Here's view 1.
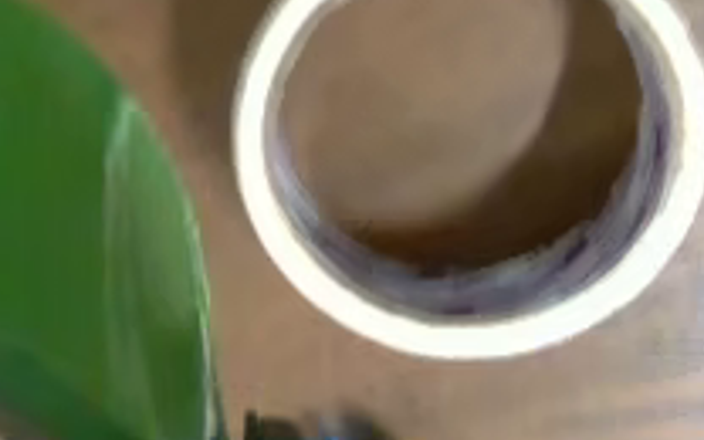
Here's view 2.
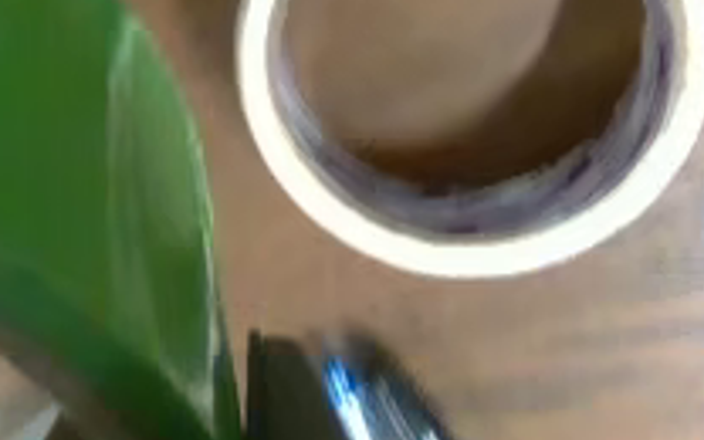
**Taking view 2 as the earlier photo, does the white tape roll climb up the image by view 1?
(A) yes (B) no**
(B)

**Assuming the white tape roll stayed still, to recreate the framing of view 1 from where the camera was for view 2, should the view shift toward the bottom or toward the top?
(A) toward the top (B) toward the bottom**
(A)

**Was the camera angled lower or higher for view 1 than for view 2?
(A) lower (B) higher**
(B)

